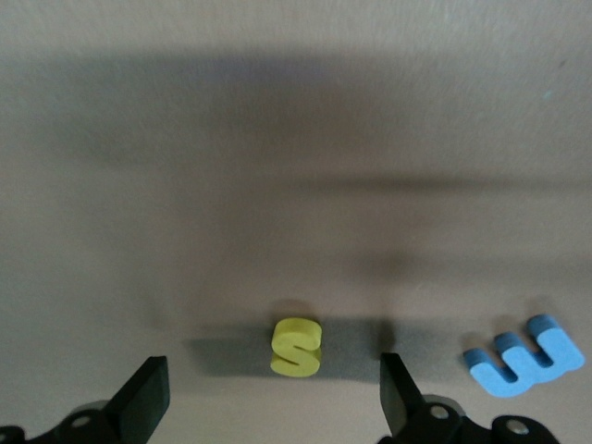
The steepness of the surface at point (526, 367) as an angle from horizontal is 3°.
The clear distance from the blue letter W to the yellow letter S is 5.5 cm.
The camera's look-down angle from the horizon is 63°.
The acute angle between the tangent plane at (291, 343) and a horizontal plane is 4°.
